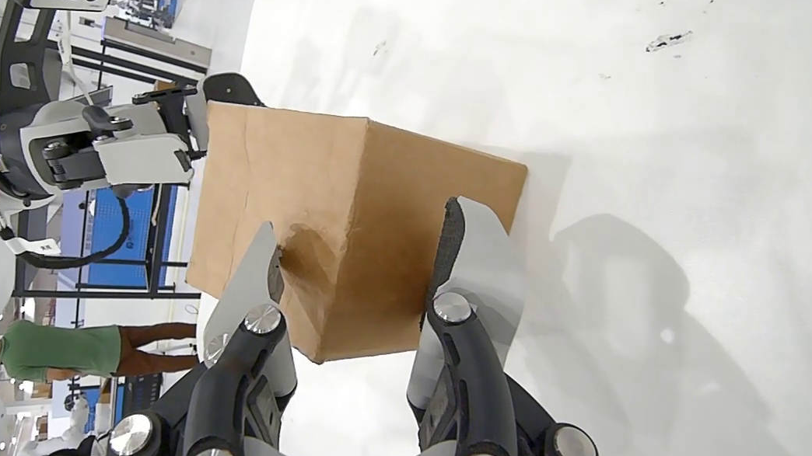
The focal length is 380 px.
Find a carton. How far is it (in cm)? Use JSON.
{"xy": [357, 198], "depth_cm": 10.9}
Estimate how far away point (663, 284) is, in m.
0.11
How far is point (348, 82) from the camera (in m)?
0.29
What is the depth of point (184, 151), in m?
0.16
